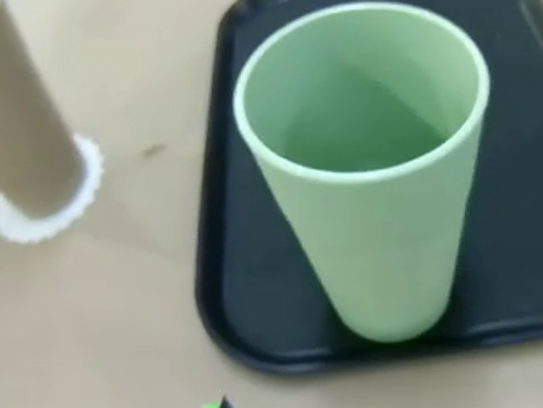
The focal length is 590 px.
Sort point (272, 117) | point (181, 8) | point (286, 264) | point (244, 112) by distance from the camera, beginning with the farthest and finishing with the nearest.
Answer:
point (181, 8) → point (286, 264) → point (272, 117) → point (244, 112)

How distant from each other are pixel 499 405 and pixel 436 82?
166 millimetres

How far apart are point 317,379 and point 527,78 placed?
0.254 meters

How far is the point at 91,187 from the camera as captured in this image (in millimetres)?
420

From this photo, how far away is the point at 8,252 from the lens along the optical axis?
0.406 m

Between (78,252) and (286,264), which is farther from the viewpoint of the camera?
(78,252)

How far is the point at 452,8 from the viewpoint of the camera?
442 mm

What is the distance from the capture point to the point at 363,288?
240 millimetres

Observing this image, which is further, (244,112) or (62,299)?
(62,299)

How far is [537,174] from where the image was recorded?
34.0 cm

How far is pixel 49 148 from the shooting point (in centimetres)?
37.7

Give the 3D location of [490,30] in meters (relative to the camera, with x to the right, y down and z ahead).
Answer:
(0.165, -0.135, 0.420)

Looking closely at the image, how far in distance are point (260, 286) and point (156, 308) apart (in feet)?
0.216

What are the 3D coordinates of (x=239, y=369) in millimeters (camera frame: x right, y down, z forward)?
(-19, 90, 317)

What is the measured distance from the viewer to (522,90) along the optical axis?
381mm

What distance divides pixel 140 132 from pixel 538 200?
0.286m

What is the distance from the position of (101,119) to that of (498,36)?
12.44 inches

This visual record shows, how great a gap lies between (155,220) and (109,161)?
0.072 metres

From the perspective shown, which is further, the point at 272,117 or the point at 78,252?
the point at 78,252

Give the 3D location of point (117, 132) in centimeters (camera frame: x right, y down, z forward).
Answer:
(-12.0, -5.5, 44.8)

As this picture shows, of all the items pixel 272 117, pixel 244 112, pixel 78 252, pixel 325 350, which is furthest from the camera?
pixel 78 252

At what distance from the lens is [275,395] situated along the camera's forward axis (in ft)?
0.997

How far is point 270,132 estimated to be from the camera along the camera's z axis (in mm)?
226
